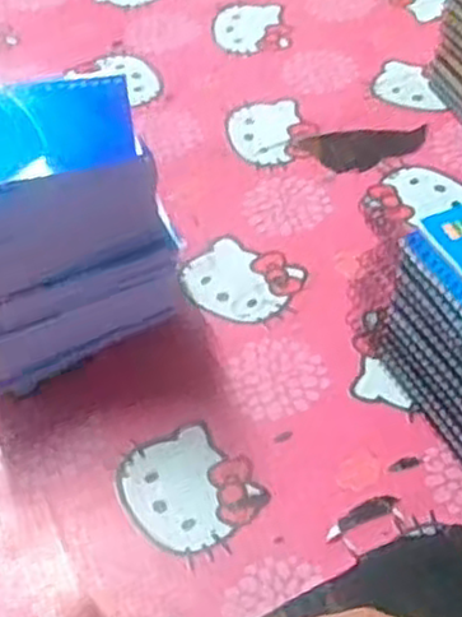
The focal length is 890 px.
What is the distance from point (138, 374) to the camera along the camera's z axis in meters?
0.59

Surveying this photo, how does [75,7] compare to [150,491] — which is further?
[75,7]

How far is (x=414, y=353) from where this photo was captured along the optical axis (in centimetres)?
54.0

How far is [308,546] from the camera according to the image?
0.50 m

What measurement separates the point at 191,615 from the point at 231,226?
0.984 ft

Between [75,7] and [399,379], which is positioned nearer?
[399,379]

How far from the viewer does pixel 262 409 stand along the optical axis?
22.25 inches

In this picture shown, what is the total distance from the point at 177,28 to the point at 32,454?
0.48 metres

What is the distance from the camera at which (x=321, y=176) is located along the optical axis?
0.71m

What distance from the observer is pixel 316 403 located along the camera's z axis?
56.7 cm

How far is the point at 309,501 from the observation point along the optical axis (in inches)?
20.53

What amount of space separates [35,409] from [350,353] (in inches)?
8.22

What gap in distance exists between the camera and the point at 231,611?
483 millimetres

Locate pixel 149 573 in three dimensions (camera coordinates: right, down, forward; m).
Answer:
(-0.045, 0.148, 0.494)

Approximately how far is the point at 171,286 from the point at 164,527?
151 millimetres

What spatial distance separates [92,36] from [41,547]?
524 millimetres

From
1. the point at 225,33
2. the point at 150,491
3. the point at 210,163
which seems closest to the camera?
the point at 150,491

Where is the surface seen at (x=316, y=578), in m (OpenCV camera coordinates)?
(0.048, 0.151, 0.493)

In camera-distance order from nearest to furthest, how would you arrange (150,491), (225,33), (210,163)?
(150,491) → (210,163) → (225,33)

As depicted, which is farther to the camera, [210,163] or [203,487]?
[210,163]

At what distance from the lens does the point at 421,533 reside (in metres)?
0.51

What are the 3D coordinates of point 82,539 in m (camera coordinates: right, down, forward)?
(-0.084, 0.132, 0.507)

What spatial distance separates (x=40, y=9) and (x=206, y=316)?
0.43 meters
